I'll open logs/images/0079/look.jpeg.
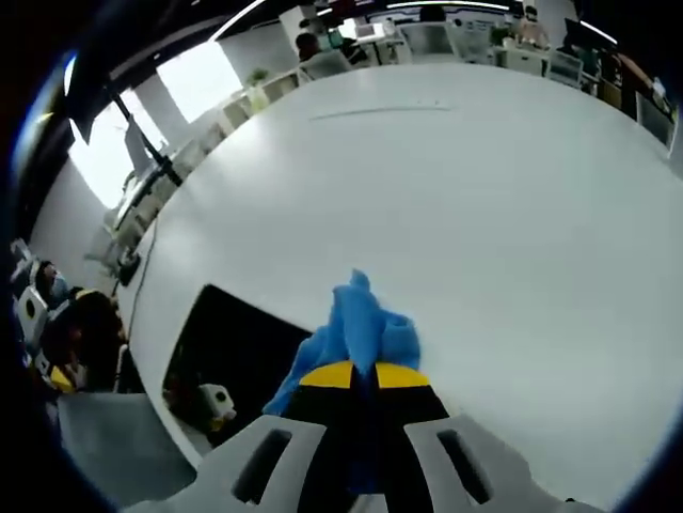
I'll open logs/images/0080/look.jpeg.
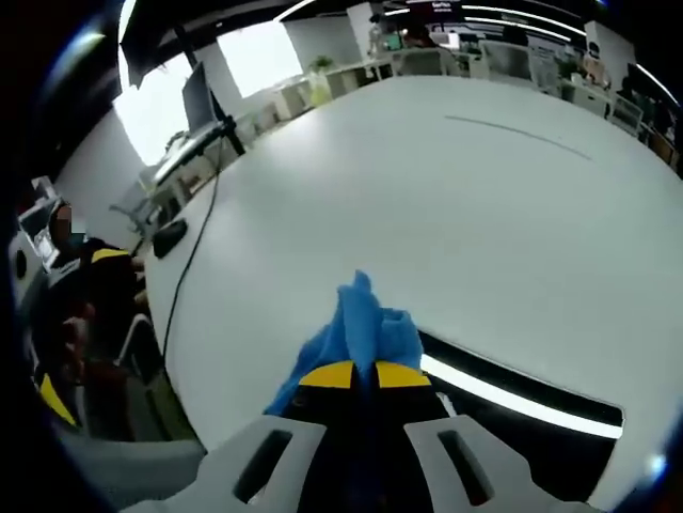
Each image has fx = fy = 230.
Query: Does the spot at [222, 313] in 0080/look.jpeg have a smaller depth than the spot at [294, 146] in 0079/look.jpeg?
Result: Yes.
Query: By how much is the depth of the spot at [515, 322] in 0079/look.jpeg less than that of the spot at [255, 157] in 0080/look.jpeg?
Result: 13.6 inches.
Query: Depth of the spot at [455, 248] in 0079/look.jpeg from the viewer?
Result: 6.3 inches.
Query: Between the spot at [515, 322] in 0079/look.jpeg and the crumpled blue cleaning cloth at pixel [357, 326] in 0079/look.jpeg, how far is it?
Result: 4.1 inches.
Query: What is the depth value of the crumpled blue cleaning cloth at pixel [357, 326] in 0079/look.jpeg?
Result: 4.5 inches.
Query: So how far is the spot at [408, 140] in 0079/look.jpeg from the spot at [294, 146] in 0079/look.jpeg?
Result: 8.0 inches.
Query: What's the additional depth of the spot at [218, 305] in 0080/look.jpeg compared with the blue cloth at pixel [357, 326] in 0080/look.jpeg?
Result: 3.5 inches.
